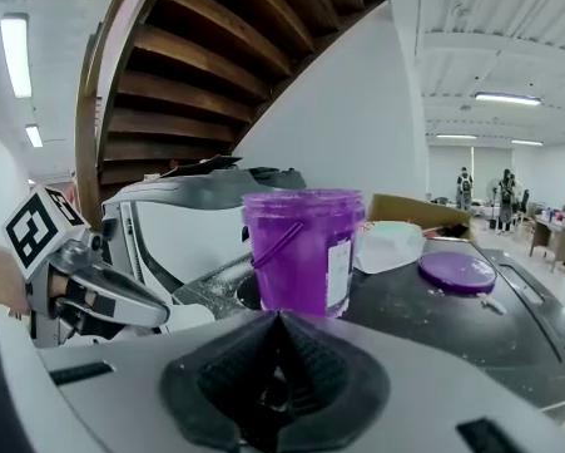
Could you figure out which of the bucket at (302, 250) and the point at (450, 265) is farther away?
The point at (450, 265)

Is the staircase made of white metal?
No, the staircase looks like brown wood.

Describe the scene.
A dark, dusty surface in a large white room holds several items, with a gripper in the foreground. A curved staircase rises behind it, and a second device with black-and-white square markers is at the left. Desks and other equipment are in the background at the right, under long ceiling lights.

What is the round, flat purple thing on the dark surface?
It looks like a lid.

